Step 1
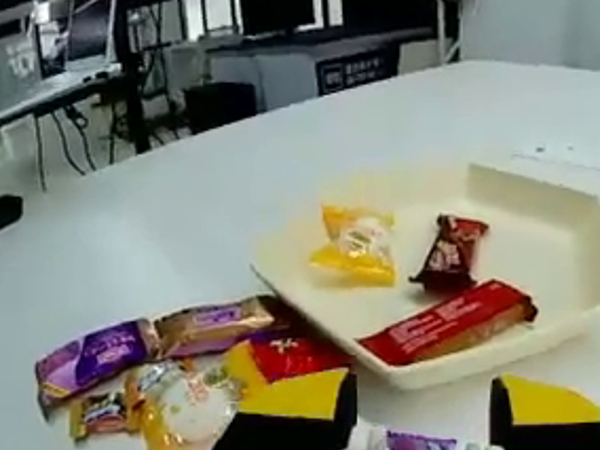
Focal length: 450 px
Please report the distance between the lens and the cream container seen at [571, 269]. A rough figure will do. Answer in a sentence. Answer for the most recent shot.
That's 23 cm.

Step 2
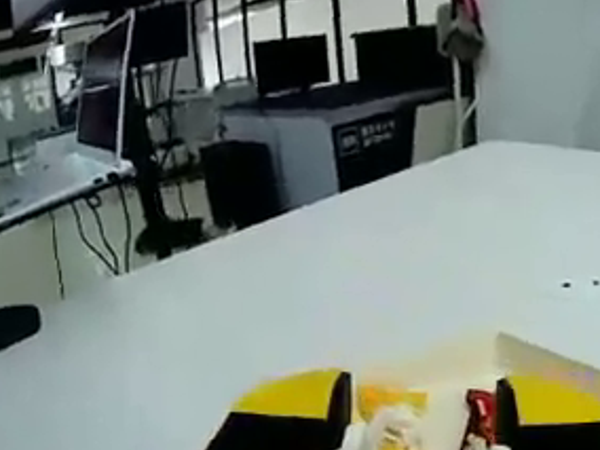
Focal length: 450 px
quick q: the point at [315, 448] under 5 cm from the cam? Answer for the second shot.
Nope.

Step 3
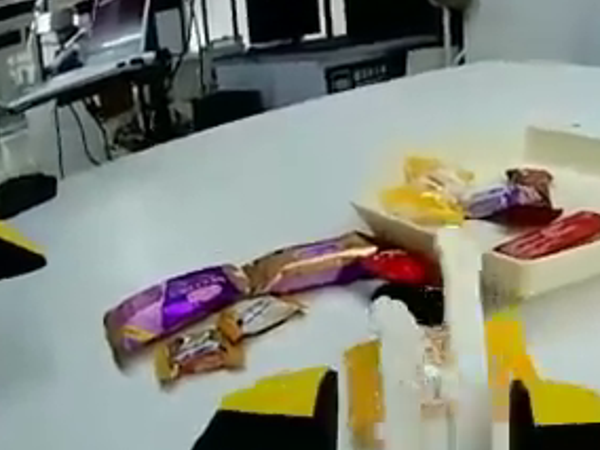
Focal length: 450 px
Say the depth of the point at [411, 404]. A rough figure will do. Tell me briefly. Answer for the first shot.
About 19 cm from the camera.

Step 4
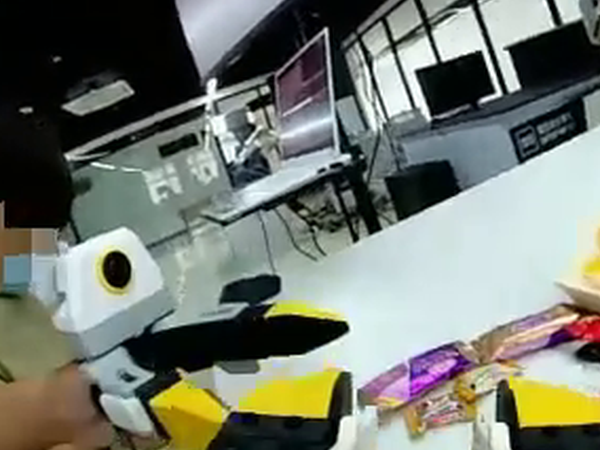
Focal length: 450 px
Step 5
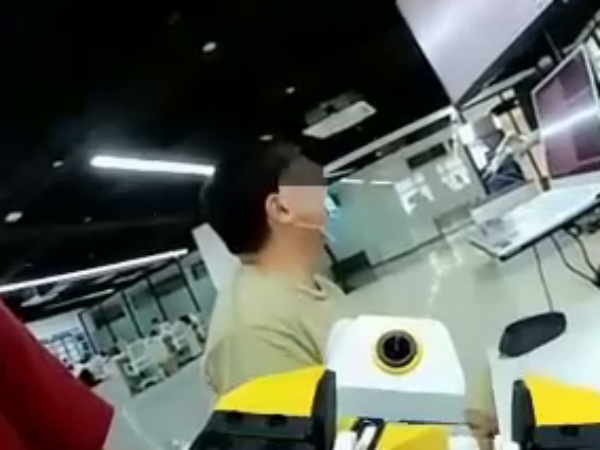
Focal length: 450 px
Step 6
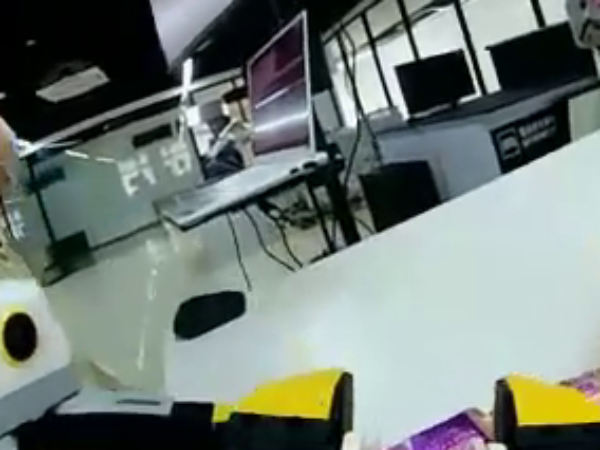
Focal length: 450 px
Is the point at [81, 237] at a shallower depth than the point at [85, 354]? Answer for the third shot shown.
Nope.

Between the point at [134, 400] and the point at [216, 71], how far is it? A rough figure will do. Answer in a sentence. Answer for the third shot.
I get 297 cm.

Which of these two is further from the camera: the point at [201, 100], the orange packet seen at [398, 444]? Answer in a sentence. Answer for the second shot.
The point at [201, 100] lies farther out.

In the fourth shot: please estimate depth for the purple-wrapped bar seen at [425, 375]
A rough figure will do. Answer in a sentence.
Its depth is about 27 cm.

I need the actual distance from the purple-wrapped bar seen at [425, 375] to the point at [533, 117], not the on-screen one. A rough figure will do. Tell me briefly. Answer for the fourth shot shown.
Close to 225 cm.

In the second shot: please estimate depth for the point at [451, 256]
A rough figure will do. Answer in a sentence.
Its depth is about 53 cm.

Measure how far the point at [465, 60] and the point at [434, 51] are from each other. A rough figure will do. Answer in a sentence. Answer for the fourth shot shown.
The distance is about 203 cm.

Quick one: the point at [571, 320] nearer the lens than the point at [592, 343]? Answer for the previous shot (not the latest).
Nope.

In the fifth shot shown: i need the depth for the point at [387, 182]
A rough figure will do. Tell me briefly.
Approximately 452 cm.

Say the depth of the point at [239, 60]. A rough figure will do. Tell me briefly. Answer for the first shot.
256 cm.

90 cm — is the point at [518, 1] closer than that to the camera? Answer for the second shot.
Nope.

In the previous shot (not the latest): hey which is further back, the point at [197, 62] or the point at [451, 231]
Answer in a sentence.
The point at [451, 231] is deeper.

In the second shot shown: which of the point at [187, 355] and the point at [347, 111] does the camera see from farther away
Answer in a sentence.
The point at [347, 111] is further.

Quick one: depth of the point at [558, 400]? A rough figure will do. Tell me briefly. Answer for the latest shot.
Maybe 8 cm.

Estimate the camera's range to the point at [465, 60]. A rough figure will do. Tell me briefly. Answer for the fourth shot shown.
279 cm or so.

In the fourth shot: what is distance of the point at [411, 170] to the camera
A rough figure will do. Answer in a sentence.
The depth is 277 cm.

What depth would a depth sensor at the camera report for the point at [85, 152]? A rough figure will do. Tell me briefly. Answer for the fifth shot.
Roughly 359 cm.

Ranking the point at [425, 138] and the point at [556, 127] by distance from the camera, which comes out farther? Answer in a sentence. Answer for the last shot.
It's the point at [425, 138].

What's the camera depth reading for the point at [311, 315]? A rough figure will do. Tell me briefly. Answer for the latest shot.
Approximately 47 cm.

